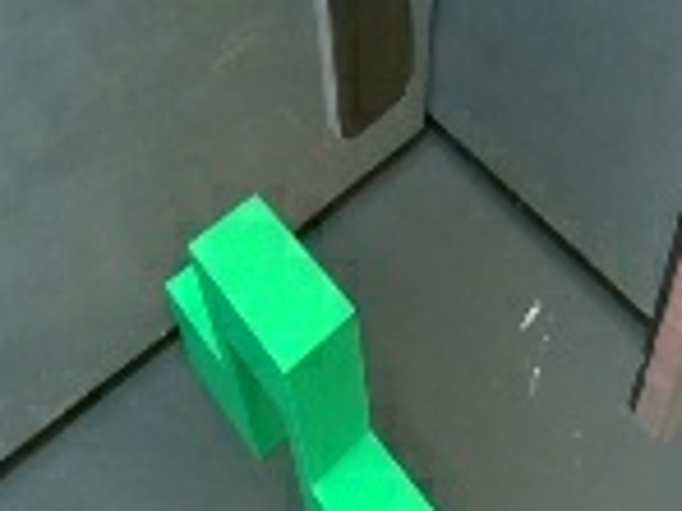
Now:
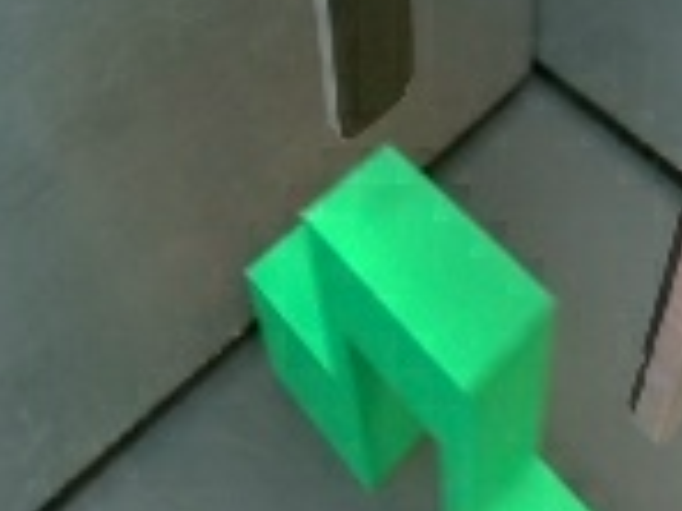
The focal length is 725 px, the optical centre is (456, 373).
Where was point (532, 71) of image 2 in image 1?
[427, 125]
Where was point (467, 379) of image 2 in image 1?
[287, 364]
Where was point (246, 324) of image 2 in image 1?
[169, 328]
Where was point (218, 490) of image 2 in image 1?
[141, 457]
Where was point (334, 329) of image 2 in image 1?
[218, 330]
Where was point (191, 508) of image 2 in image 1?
[118, 470]
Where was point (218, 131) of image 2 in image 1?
[152, 172]
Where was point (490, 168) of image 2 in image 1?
[385, 207]
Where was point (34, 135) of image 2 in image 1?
[1, 173]
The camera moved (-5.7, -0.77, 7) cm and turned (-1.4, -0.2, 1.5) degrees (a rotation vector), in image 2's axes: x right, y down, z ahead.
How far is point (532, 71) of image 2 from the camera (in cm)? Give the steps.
Same point in image 1: (427, 125)
Lens distortion: small, but non-square pixels can throw off triangulation
Depth by eye ≈ 37.5 cm
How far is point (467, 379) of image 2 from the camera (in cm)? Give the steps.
Same point in image 1: (287, 364)
Lens distortion: small
With the camera's turn undone = (287, 364) rotated by (1.4, 0.2, -1.5) degrees = (289, 351)
Parallax in x = 289 − 467 = -178 px
Pixels from centre = 289 − 456 = -167 px
Depth = (focal length × move right − pixels from centre × move ahead) ÷ parallax = (725 × (-5.7) − (-167) × 7) ÷ (-178) = (-4132.5 − (-1169)) ÷ (-178) = -2963.5 ÷ (-178) = 16.6 cm
